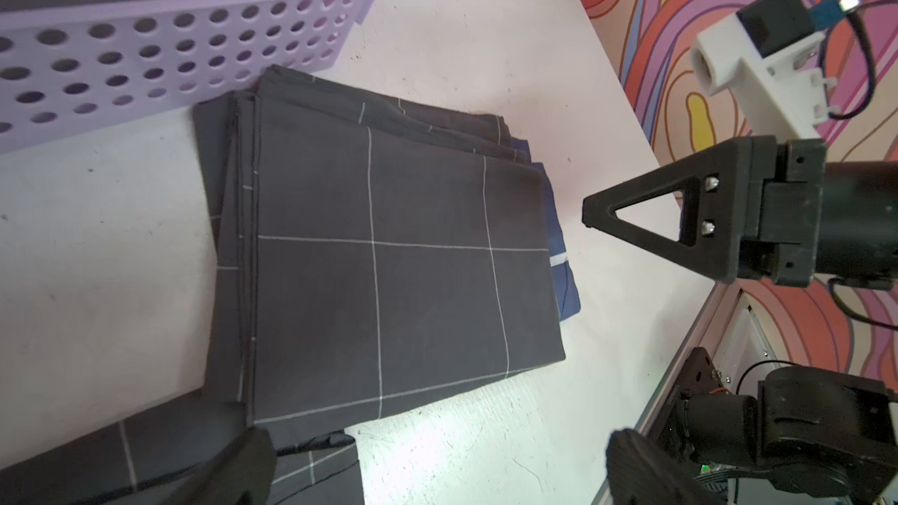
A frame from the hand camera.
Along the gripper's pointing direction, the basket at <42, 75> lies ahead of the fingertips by 9 centimetres.
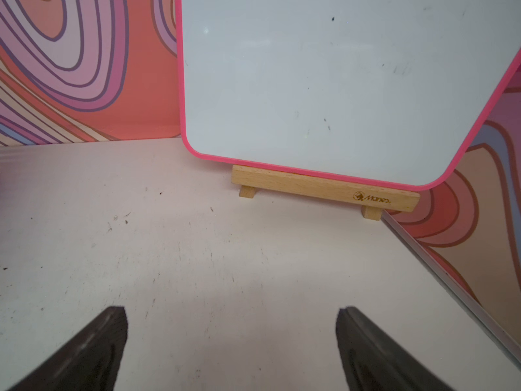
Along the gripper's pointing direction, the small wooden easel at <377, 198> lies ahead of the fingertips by 15 centimetres.
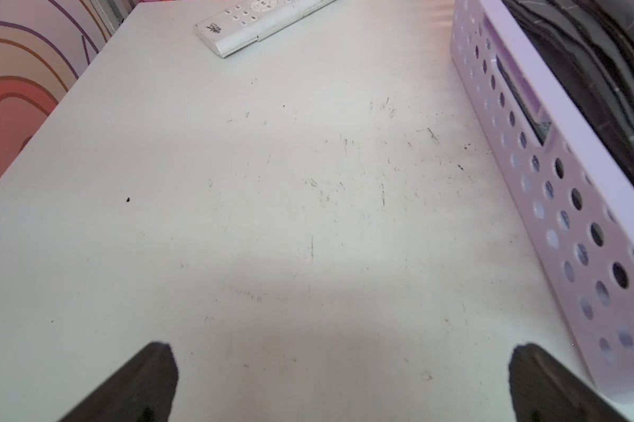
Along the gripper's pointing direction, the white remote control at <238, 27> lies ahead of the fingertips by 28 centimetres.
